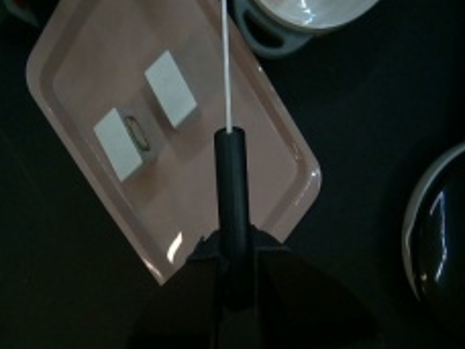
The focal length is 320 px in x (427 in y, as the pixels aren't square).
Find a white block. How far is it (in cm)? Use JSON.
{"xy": [164, 78], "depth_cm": 21.6}
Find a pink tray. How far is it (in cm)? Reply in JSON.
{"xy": [129, 5], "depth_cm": 24.8}
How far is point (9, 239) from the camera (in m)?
0.28
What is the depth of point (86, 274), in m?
0.28
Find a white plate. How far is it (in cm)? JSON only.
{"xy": [308, 1], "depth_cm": 22.5}
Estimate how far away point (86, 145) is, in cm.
25.9
